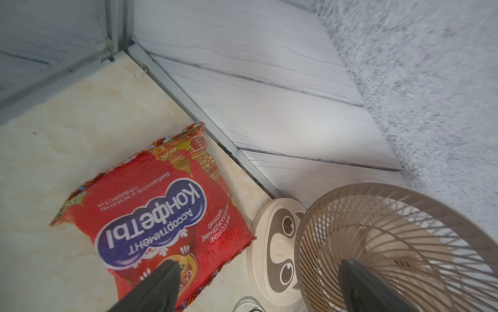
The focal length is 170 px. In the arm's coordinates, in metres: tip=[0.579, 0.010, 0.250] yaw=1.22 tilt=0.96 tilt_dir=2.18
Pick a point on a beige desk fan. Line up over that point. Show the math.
Beige desk fan: pixel (388, 251)
Going straight down, the gripper lands at: (167, 231)
Error right in the picture ≈ 0.229 m
Error up in the picture ≈ -0.026 m
Picture right, in the arm's axes = (cos(yaw), sin(yaw)) = (cos(1.22), sin(1.22)) = (0.344, 0.939)
Picture up, in the arm's axes = (-sin(yaw), cos(yaw)) = (-0.939, 0.344)
Move = error right × picture right + error up × picture up = 0.229 × (0.344, 0.939) + (-0.026) × (-0.939, 0.344) = (0.103, 0.206) m
Goal = tip + move = (0.579, 0.010) + (0.103, 0.206) = (0.682, 0.216) m
Length of the move = √(0.103² + 0.206²) = 0.230 m
Lined up before moving (within 0.02 m)? 0.230 ≥ 0.02, so no
